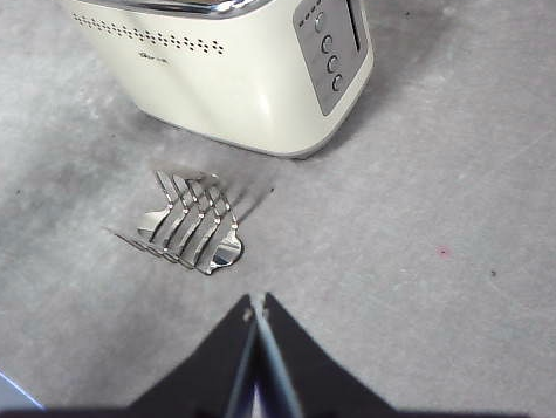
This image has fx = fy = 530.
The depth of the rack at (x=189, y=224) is 48.5 centimetres.
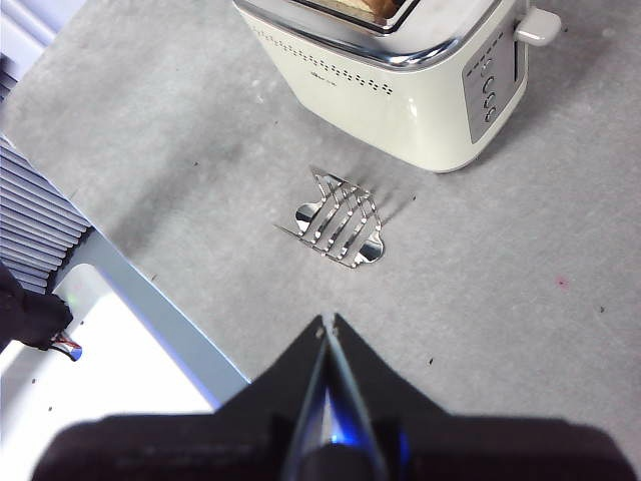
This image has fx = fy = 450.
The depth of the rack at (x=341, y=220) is 49.3 centimetres.
